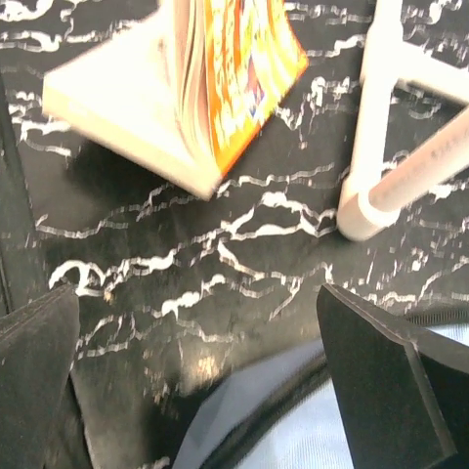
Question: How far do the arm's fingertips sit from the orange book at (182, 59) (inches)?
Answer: 5.5

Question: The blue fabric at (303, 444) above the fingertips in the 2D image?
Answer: no

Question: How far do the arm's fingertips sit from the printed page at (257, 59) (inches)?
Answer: 8.6

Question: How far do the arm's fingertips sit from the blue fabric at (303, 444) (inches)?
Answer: 3.7

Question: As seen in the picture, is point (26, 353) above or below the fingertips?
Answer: below

